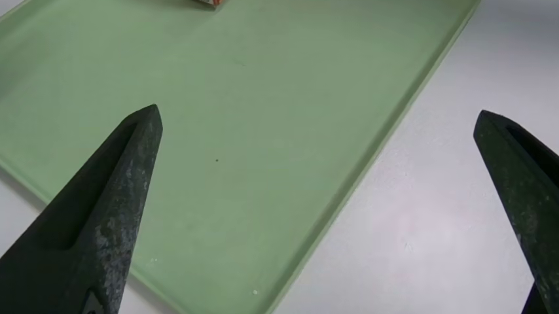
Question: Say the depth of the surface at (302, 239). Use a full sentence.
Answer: From where the picture was taken, the surface at (302, 239) is about 283 mm away.

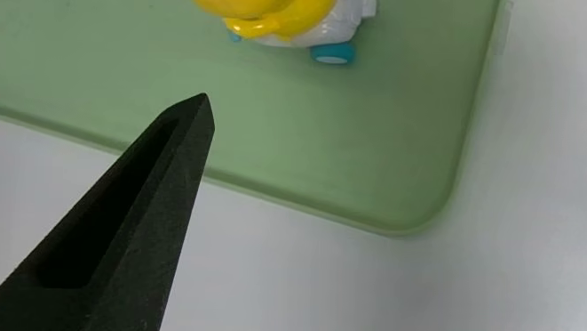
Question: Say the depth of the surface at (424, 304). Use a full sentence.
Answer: From where the picture was taken, the surface at (424, 304) is about 309 mm away.

